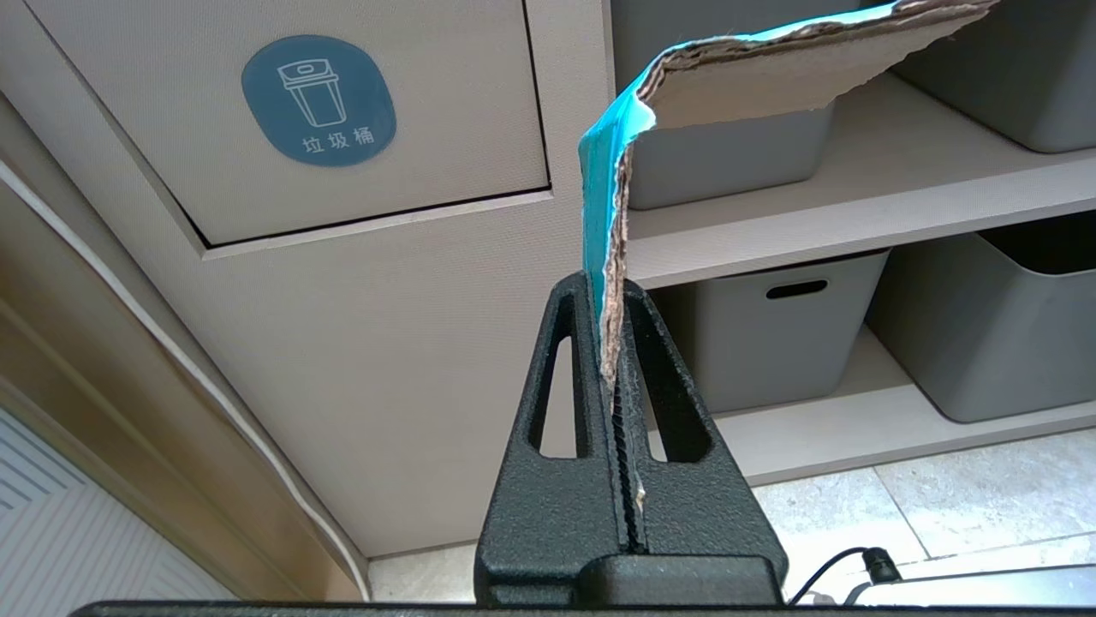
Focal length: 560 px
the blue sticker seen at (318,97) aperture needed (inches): 4
